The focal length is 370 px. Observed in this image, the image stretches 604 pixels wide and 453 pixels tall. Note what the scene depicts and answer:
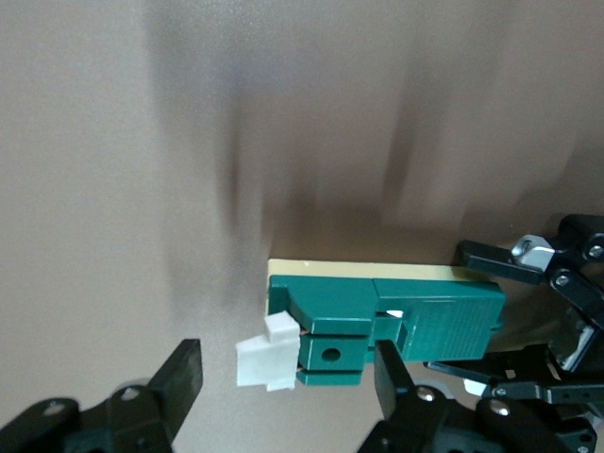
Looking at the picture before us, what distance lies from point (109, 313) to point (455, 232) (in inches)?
7.66

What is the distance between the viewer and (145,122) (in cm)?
16.0

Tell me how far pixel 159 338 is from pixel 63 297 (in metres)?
0.06

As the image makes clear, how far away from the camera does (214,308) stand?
0.671ft

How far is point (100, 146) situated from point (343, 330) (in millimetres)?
136

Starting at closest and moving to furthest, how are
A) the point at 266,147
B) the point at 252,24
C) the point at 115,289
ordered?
the point at 252,24, the point at 266,147, the point at 115,289

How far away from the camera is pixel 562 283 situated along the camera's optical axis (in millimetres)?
171

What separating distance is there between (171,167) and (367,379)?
178 millimetres

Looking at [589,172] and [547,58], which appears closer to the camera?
[547,58]

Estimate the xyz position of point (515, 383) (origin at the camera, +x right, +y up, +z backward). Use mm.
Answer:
(117, -86, -200)

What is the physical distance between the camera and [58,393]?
22.4 cm

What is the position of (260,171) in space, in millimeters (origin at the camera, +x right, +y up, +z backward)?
(-21, 27, -173)

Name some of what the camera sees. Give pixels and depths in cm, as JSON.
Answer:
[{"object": "white block", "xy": [261, 360], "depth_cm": 15.7}]

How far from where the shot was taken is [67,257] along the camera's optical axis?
0.606ft

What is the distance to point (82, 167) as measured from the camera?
16.6 centimetres

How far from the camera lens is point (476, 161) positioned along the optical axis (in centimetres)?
17.9

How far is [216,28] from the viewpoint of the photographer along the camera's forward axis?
0.15 metres

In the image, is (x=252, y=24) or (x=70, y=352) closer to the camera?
(x=252, y=24)
